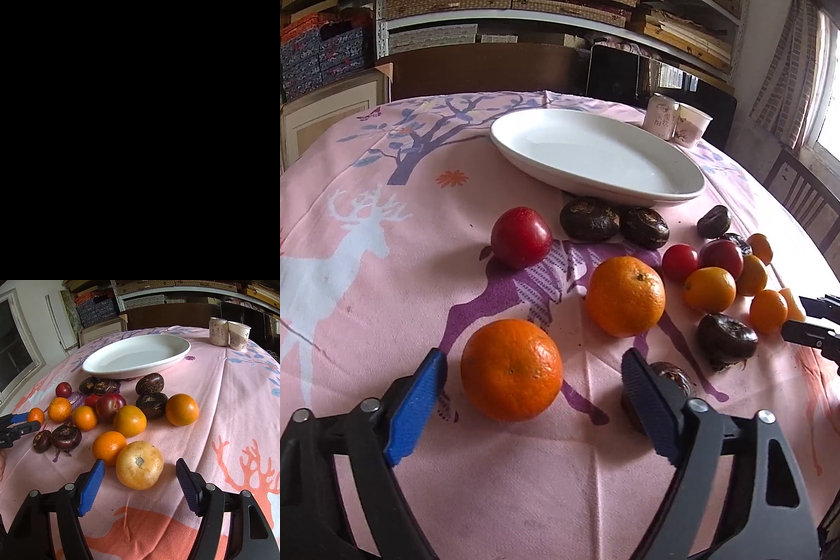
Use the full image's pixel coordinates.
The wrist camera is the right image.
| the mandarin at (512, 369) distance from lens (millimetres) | 98 |
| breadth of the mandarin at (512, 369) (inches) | 1.7 |
